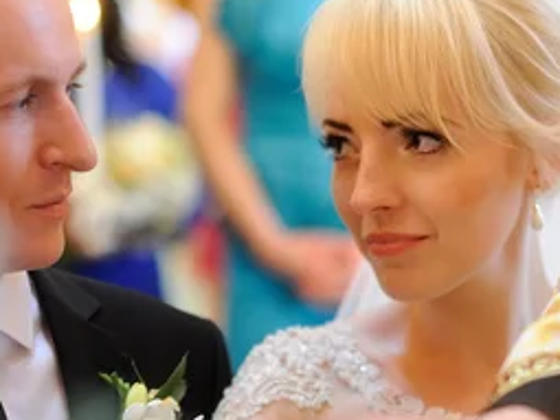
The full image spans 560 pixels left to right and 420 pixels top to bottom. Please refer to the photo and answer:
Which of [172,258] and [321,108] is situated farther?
[172,258]

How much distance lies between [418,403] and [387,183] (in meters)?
0.28

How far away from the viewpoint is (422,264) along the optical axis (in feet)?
7.23

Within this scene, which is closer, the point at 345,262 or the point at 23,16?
the point at 23,16

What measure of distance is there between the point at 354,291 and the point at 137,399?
1218mm

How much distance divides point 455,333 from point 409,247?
0.58ft

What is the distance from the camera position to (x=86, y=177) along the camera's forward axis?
12.9 feet

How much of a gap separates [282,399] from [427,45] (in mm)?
459

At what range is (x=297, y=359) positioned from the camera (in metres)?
2.37

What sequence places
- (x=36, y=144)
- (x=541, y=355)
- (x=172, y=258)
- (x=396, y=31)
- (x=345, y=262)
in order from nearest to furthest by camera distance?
(x=541, y=355) → (x=36, y=144) → (x=396, y=31) → (x=345, y=262) → (x=172, y=258)

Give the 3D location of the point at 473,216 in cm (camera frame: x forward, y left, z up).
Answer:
(224, -23, -1)

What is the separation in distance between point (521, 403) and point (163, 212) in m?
3.05

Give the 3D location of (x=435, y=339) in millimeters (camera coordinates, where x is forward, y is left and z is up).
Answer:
(2332, -195, -162)

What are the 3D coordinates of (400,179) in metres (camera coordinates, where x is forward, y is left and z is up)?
(2.19, -0.14, 0.04)

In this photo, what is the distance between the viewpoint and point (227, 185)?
402cm

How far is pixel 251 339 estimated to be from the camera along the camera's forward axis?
3909 millimetres

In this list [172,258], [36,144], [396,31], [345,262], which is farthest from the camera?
[172,258]

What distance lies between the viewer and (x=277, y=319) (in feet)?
12.7

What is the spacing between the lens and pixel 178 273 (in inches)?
386

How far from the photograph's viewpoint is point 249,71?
4189 millimetres

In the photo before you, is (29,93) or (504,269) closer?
(29,93)

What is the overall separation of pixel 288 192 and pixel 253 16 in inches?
15.5

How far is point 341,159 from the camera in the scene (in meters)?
2.28
